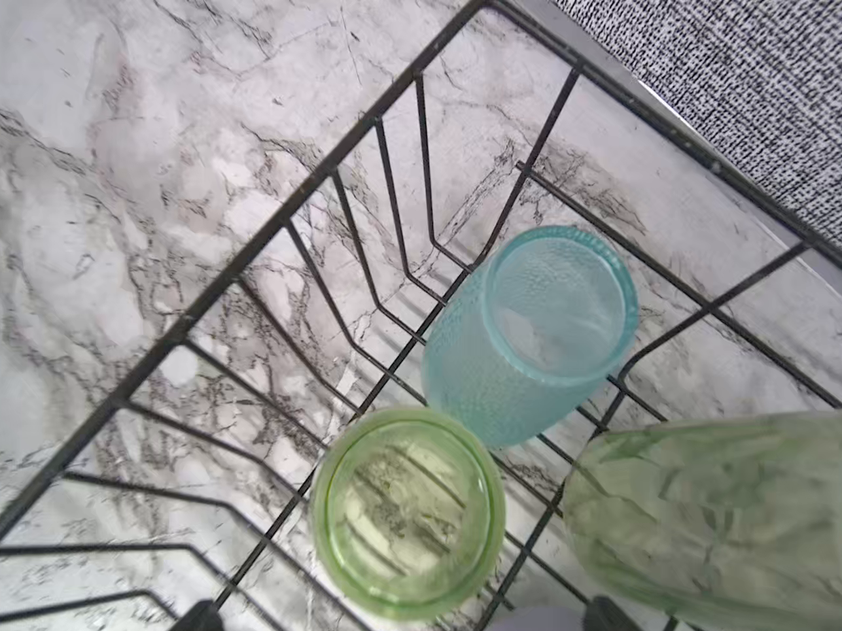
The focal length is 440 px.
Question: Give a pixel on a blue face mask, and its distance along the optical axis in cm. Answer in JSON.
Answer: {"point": null, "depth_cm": null}

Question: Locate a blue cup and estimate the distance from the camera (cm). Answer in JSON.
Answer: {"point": [526, 339], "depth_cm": 14.5}

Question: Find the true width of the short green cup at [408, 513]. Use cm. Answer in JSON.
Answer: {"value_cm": 6.2}

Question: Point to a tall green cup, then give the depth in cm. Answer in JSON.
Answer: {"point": [777, 544], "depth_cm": 11.7}

